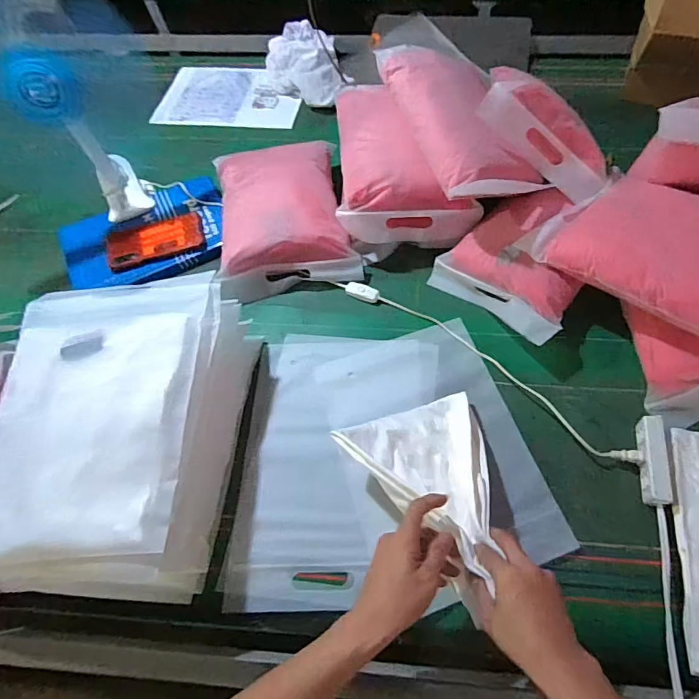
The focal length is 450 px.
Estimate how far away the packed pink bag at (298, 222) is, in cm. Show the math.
Edges: (253, 150), (280, 293)
Actual size: about 25.2 cm
Apparent size = sqrt((280 - 253)^2 + (293 - 150)^2) = 146 px
Depth = focal length * actual size / apparent size = 450 * 25.2 / 146 = 77.7 cm
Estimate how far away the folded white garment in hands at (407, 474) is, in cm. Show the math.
Edges: (332, 431), (482, 629)
Actual size: about 30.6 cm
Apparent size = sqrt((482 - 332)^2 + (629 - 431)^2) = 248 px
Depth = focal length * actual size / apparent size = 450 * 30.6 / 248 = 55.5 cm
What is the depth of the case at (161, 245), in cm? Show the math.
Edges: (106, 253), (203, 229)
Actual size: about 17.2 cm
Apparent size = sqrt((203 - 106)^2 + (253 - 229)^2) = 100 px
Depth = focal length * actual size / apparent size = 450 * 17.2 / 100 = 77.4 cm
